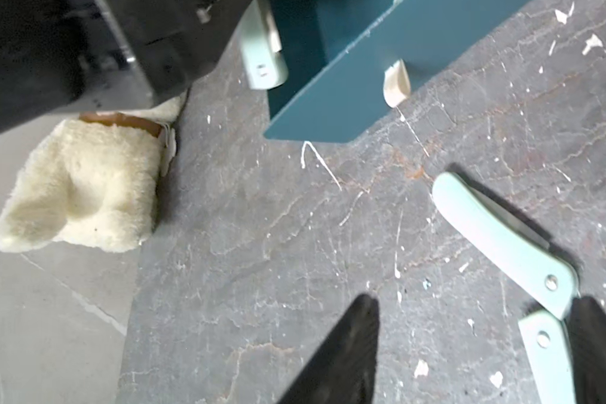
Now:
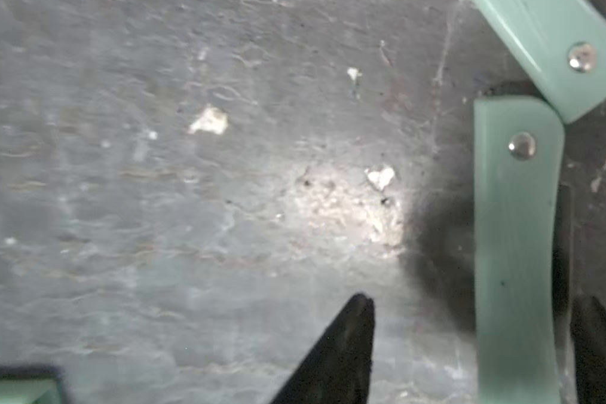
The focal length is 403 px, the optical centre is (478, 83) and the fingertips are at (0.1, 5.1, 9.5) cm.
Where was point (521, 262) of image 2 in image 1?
out of view
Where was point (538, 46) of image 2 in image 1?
[532, 284]
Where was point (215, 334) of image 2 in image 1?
out of view
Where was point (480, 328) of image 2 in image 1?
out of view
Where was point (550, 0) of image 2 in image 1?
[529, 260]
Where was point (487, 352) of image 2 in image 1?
out of view
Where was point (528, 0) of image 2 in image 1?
[520, 263]
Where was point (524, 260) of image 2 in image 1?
out of view
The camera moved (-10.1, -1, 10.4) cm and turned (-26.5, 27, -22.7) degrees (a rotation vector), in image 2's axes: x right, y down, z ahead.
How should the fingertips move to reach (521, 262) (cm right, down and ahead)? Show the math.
Same point in image 1: out of view, so can't triangulate
Depth: about 10.2 cm
Right of the camera: about 1.1 cm
Down from the camera: about 4.2 cm
From the fingertips = (right, down, depth) - fingertips = (1.1, 4.2, 10.2) - (0.1, 5.1, 9.5) = (1.0, -0.9, 0.7) cm
Would the fingertips close on that exact spot? maybe
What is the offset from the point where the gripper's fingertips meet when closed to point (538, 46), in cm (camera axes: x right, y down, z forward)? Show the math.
Same point in image 1: (532, 284)
Lens distortion: small
Without the rotation = (532, 284) rotated by (26.5, -27, 22.7) degrees = (297, 59)
Parallax in x = 297 - 538 = -241 px
Pixels from centre = 297 - 478 = -181 px
Depth = (focal length * move right - pixels from centre * move ahead) / parallax = (403 * (-10.1) - (-181) * 10.4) / (-241) = (-4070.3 - (-1882.4)) / (-241) = -2187.9 / (-241) = 9.1 cm
Right of the camera = (x - centre x) * depth / focal length = (538 - 478) * 9.1 / 403 = 1.4 cm
Down from the camera = (y - centre y) * depth / focal length = (46 - 83) * 9.1 / 403 = -0.8 cm
From the fingertips = (right, down, depth) - fingertips = (1.4, -0.8, 9.1) - (0.1, 5.1, 9.5) = (1.3, -5.9, -0.4) cm
Would the fingertips close on that exact spot? no
